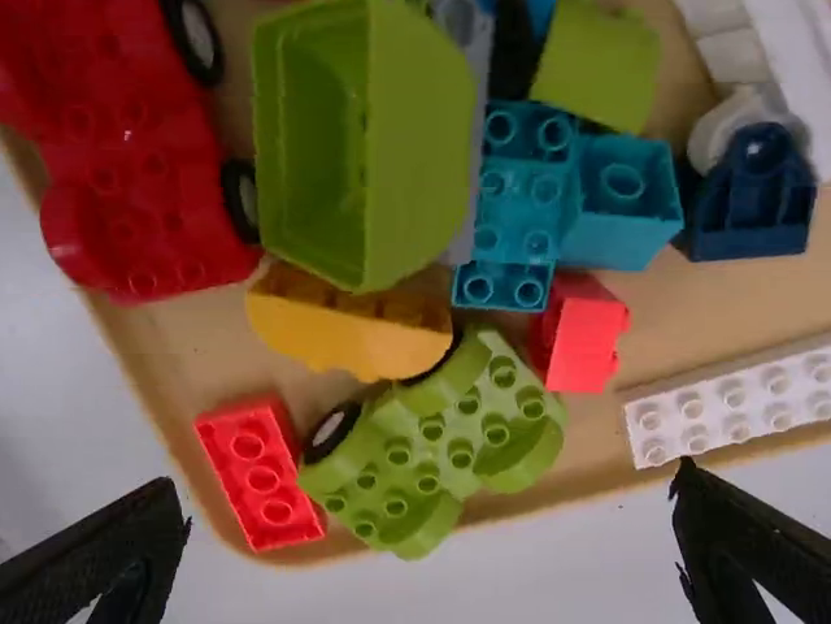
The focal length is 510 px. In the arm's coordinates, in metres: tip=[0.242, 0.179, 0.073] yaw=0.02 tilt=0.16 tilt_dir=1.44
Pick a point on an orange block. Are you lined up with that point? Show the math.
Orange block: pixel (344, 333)
Where the gripper would land: (423, 360)
Error right in the image: about -0.025 m
Error up in the image: about 0.009 m
Image right, in the arm's axes = (cos(yaw), sin(yaw)) = (cos(0.02), sin(0.02)) = (1.000, 0.020)
Image up, in the arm's axes = (-sin(yaw), cos(yaw)) = (-0.020, 1.000)
Move = error right * image right + error up * image up = -0.025 * (1.000, 0.020) + 0.009 * (-0.020, 1.000) = (-0.025, 0.008) m
Goal = tip + move = (0.242, 0.179) + (-0.025, 0.008) = (0.217, 0.187) m
Distance to move = sqrt((-0.025)^2 + 0.008^2) = 0.026 m
Lined up (within 0.02 m)? 0.026 >= 0.02, so no
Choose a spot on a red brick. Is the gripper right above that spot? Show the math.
Red brick: pixel (260, 473)
Where the gripper would land: (423, 360)
Error right in the image: about -0.065 m
Error up in the image: about -0.059 m
Image right, in the arm's axes = (cos(yaw), sin(yaw)) = (cos(0.02), sin(0.02)) = (1.000, 0.020)
Image up, in the arm's axes = (-sin(yaw), cos(yaw)) = (-0.020, 1.000)
Move = error right * image right + error up * image up = -0.065 * (1.000, 0.020) + (-0.059) * (-0.020, 1.000) = (-0.064, -0.060) m
Goal = tip + move = (0.242, 0.179) + (-0.064, -0.060) = (0.178, 0.119) m
Distance to move = sqrt((-0.064)^2 + (-0.060)^2) = 0.088 m
Lined up (within 0.02 m)? 0.088 >= 0.02, so no
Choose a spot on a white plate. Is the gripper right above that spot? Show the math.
White plate: pixel (732, 397)
Where the gripper would land: (423, 360)
Error right in the image: about 0.120 m
Error up in the image: about -0.026 m
Image right, in the arm's axes = (cos(yaw), sin(yaw)) = (cos(0.02), sin(0.02)) = (1.000, 0.020)
Image up, in the arm's axes = (-sin(yaw), cos(yaw)) = (-0.020, 1.000)
Move = error right * image right + error up * image up = 0.120 * (1.000, 0.020) + (-0.026) * (-0.020, 1.000) = (0.121, -0.024) m
Goal = tip + move = (0.242, 0.179) + (0.121, -0.024) = (0.363, 0.155) m
Distance to move = sqrt(0.121^2 + (-0.024)^2) = 0.123 m
Lined up (within 0.02 m)? 0.123 >= 0.02, so no
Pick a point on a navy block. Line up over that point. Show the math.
Navy block: pixel (753, 196)
Where the gripper would land: (423, 360)
Error right in the image: about 0.094 m
Error up in the image: about 0.051 m
Image right, in the arm's axes = (cos(yaw), sin(yaw)) = (cos(0.02), sin(0.02)) = (1.000, 0.020)
Image up, in the arm's axes = (-sin(yaw), cos(yaw)) = (-0.020, 1.000)
Move = error right * image right + error up * image up = 0.094 * (1.000, 0.020) + 0.051 * (-0.020, 1.000) = (0.093, 0.053) m
Goal = tip + move = (0.242, 0.179) + (0.093, 0.053) = (0.335, 0.232) m
Distance to move = sqrt(0.093^2 + 0.053^2) = 0.107 m
Lined up already (within 0.02 m)? 0.107 >= 0.02, so no
